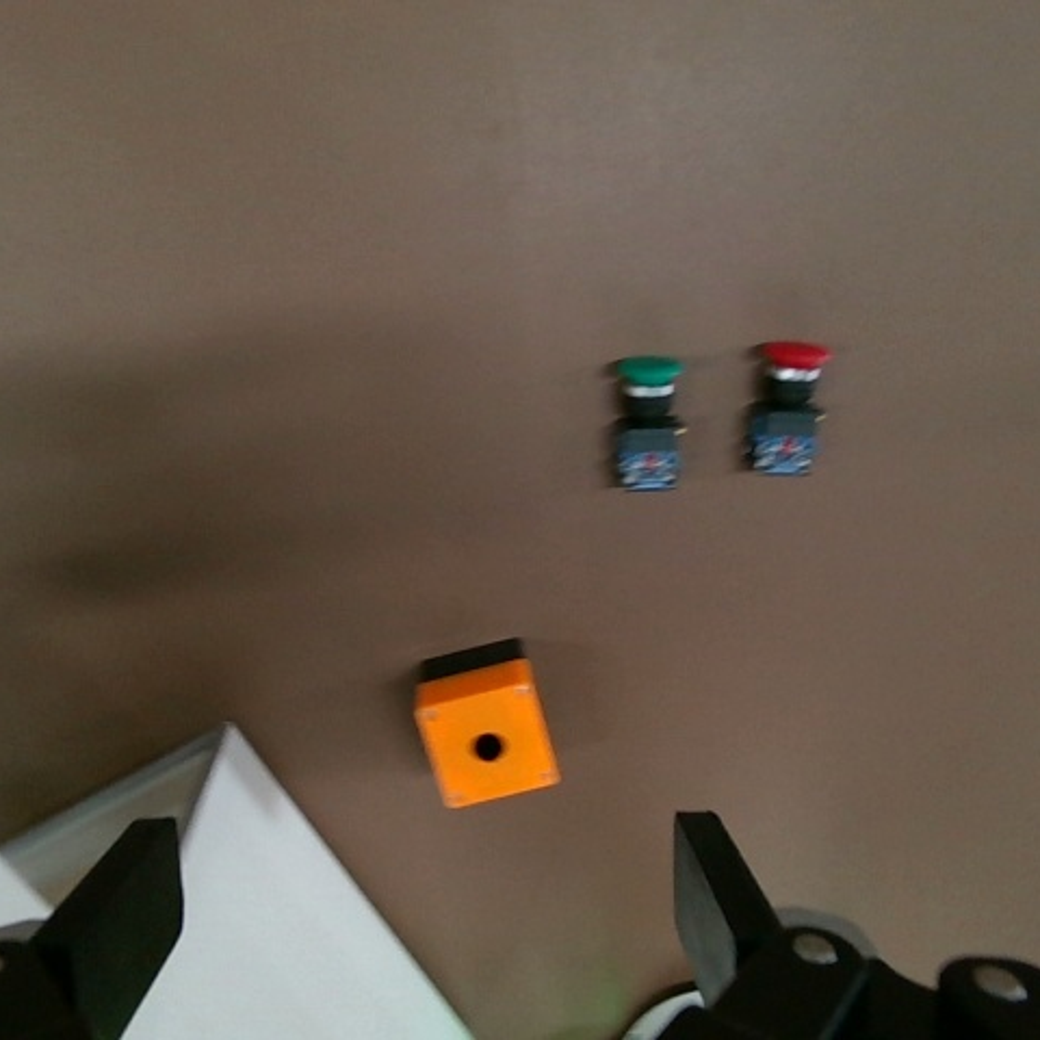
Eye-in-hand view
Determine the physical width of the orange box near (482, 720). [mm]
Maybe 75 mm.
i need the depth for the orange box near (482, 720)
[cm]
52.7 cm from the camera.
